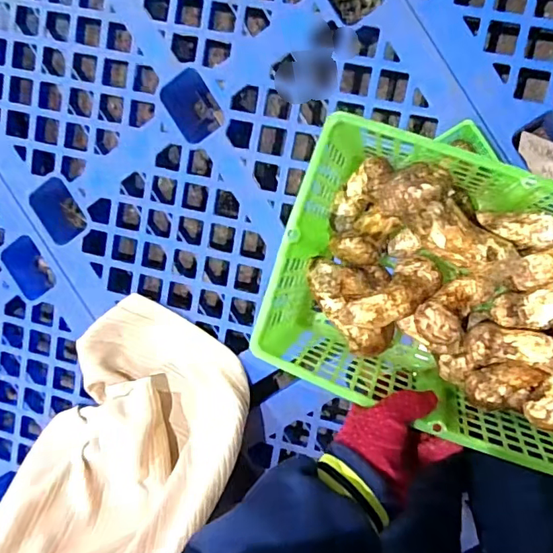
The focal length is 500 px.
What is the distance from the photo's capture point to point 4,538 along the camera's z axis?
3.767ft

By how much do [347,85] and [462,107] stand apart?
11.63 inches

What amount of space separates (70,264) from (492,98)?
1004 millimetres

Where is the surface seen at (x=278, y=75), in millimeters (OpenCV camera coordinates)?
(13, -416, 1043)

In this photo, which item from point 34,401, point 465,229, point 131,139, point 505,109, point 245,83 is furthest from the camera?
point 34,401

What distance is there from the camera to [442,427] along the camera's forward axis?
39.3 centimetres

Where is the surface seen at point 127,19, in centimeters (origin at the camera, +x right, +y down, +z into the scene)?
(-30.5, -55.0, 113.1)

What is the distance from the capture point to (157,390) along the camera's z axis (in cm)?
121.0

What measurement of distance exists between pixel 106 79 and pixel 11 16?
0.814 feet

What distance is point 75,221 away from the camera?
1.296 metres

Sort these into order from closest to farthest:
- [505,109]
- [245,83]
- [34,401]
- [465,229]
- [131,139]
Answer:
[465,229] < [505,109] < [245,83] < [131,139] < [34,401]

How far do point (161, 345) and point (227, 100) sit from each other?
573 mm

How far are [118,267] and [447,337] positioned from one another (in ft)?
3.201

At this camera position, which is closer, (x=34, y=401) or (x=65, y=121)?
(x=65, y=121)

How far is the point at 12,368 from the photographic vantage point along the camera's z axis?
1403 mm

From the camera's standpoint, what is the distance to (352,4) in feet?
3.349

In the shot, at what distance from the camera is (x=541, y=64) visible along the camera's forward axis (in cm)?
86.2

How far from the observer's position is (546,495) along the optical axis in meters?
0.594

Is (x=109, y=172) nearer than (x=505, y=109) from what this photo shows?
No

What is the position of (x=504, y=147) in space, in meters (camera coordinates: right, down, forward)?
(0.448, -0.253, 0.916)

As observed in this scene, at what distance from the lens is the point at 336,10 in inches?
39.14

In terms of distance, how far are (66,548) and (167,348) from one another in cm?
44.4

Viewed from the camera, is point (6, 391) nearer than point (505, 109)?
No
